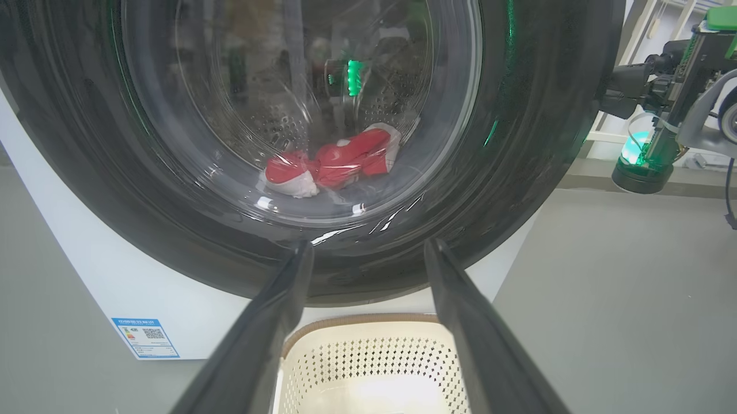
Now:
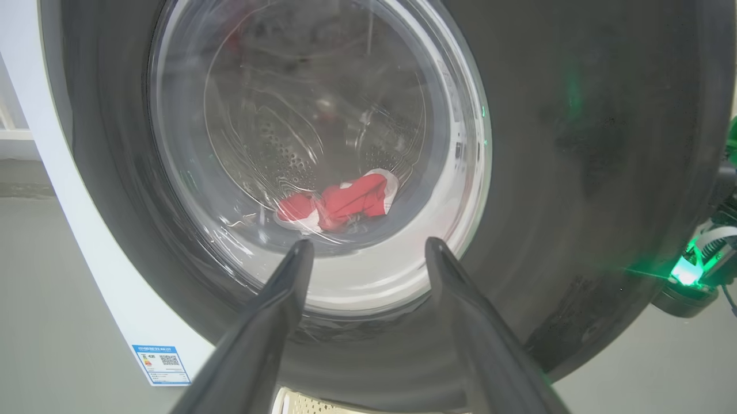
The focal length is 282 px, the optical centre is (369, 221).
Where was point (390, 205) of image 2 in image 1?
[392, 162]
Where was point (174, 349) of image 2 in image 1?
[157, 322]
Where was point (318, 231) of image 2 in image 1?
[313, 193]
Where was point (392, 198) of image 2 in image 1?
[395, 154]
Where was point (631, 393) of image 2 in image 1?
[632, 369]
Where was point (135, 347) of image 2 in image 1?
[115, 320]
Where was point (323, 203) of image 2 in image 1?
[318, 164]
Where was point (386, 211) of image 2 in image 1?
[388, 169]
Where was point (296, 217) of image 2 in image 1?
[289, 179]
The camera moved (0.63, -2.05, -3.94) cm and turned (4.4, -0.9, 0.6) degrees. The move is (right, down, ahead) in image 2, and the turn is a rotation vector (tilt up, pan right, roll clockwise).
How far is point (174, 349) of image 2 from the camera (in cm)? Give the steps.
In image 1: (157, 322)
Lens distortion: small
Without the rotation = (157, 322) rotated by (-4.4, 0.9, -0.6) degrees = (159, 348)
Parallax in x = 159 - 174 = -15 px
Pixels from centre = 159 - 369 = -210 px
Depth = (focal length · move right - pixels from centre · move ahead) / parallax = (282 · 0.63 - (-210) · (-3.94)) / (-15) = (177.66 - 827.4) / (-15) = -649.74 / (-15) = 43.3 cm
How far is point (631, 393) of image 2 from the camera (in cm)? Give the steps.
In image 1: (632, 369)
Lens distortion: too large to triangulate
Estimated depth ≈ 56.3 cm
